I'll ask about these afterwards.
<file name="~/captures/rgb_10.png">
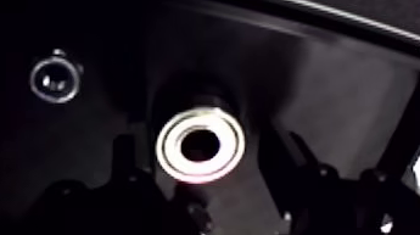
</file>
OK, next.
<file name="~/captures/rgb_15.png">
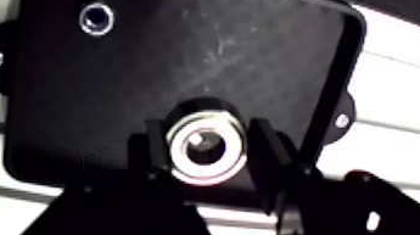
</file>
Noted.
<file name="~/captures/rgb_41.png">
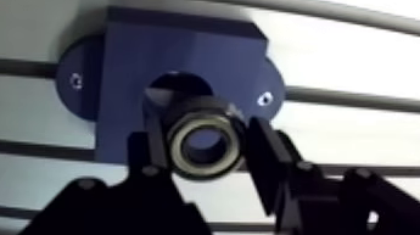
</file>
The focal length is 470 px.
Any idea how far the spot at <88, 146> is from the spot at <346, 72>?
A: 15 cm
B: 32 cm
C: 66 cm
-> A: 15 cm
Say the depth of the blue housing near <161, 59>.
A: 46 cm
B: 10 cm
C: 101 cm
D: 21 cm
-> D: 21 cm
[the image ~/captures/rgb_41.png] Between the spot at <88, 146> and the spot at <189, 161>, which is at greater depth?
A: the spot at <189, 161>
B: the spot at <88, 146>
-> B: the spot at <88, 146>
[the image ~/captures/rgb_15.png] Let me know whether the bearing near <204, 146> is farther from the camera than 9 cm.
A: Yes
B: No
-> A: Yes
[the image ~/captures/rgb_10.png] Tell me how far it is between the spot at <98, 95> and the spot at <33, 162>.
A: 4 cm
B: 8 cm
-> A: 4 cm
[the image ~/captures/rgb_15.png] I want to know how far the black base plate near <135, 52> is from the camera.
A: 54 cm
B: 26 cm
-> B: 26 cm
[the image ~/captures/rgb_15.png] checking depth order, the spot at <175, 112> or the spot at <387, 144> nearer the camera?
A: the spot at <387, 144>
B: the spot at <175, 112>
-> B: the spot at <175, 112>
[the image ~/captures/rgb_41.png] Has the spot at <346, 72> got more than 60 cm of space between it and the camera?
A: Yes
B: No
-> B: No
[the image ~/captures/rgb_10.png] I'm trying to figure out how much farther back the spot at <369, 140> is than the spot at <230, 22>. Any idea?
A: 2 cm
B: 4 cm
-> B: 4 cm
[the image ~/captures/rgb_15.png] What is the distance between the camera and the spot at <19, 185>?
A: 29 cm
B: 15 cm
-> A: 29 cm
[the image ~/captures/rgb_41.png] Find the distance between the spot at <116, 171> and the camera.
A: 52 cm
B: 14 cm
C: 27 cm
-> C: 27 cm
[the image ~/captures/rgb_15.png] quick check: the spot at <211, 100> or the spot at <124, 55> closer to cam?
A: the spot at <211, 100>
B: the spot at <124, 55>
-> A: the spot at <211, 100>
